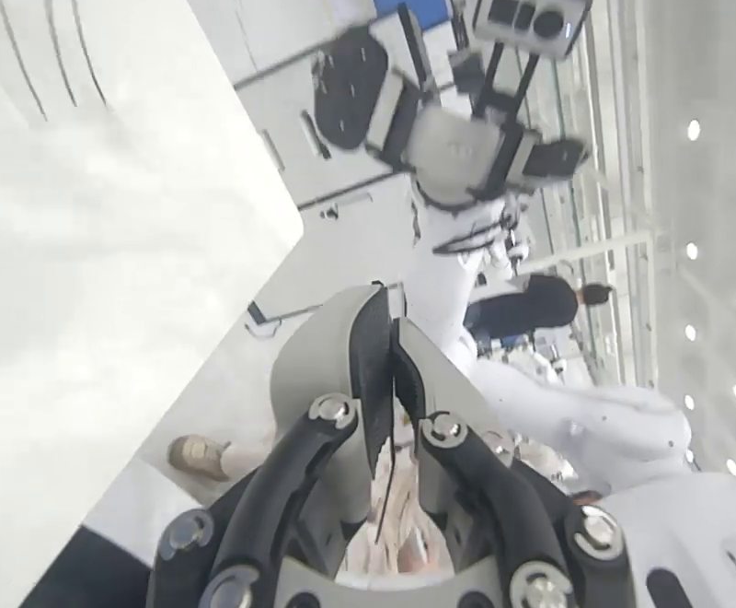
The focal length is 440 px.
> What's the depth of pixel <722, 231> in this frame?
About 3.629 metres
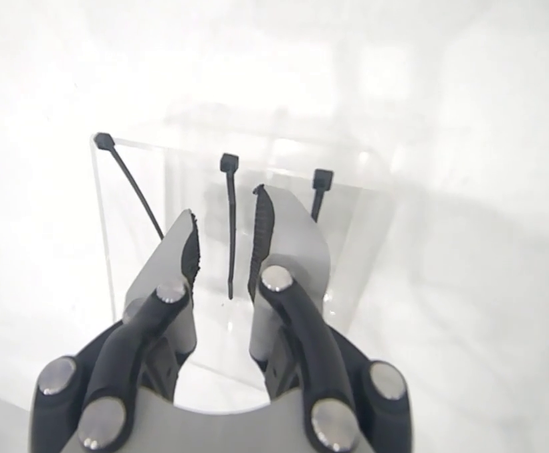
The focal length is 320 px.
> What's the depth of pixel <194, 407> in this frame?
About 0.217 metres
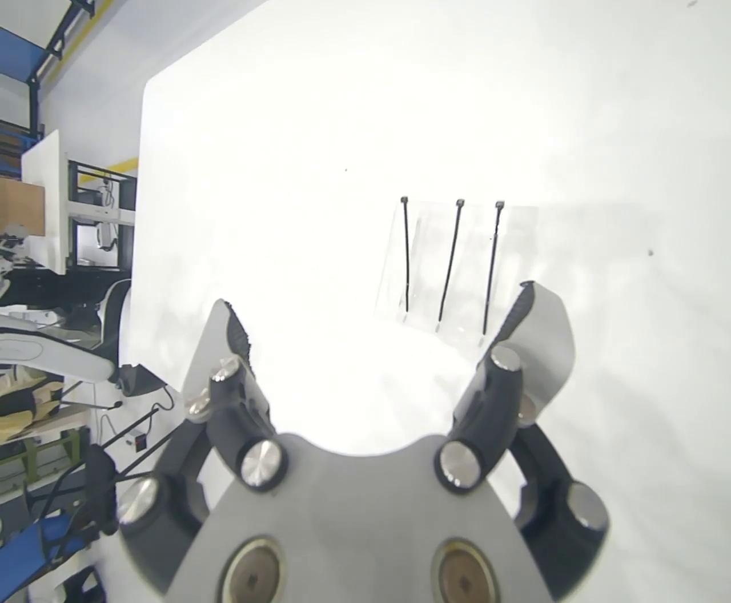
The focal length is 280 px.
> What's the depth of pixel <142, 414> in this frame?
About 2.290 metres
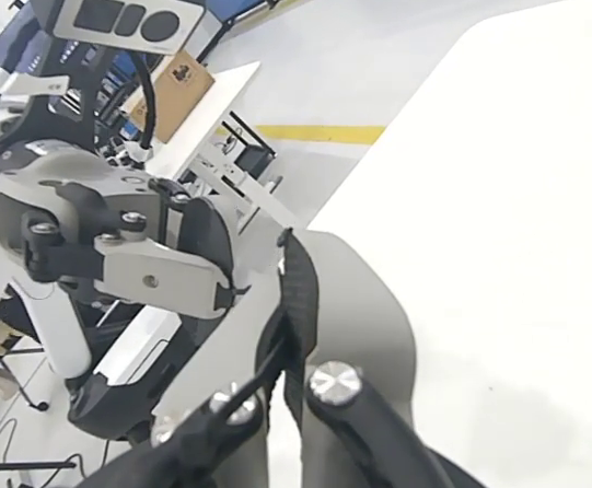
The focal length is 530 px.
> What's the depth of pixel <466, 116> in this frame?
About 0.534 metres
